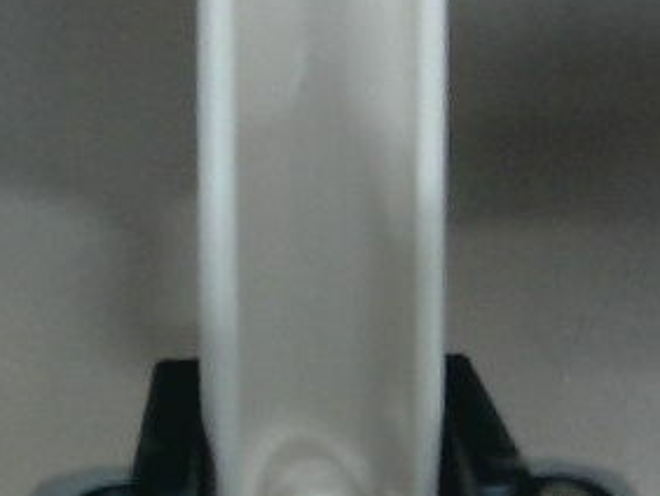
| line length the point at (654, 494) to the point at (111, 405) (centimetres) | 11.3 |
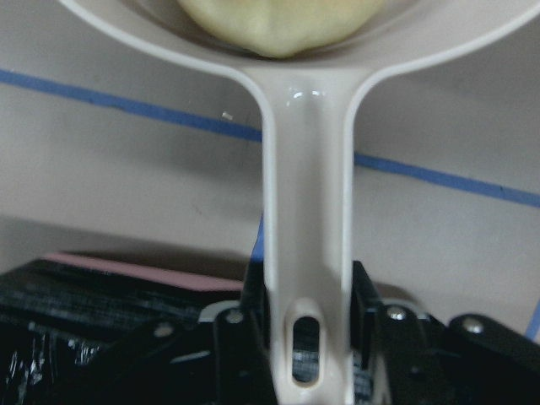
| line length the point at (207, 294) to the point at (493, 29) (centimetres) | 21.1 |
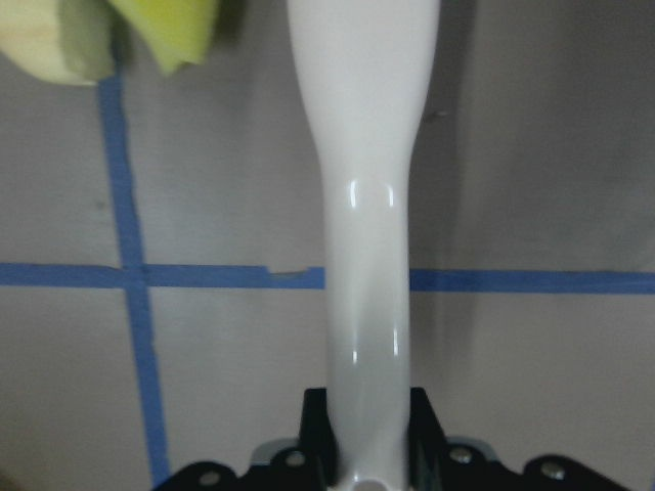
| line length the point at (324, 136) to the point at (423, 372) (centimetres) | 12.5 |
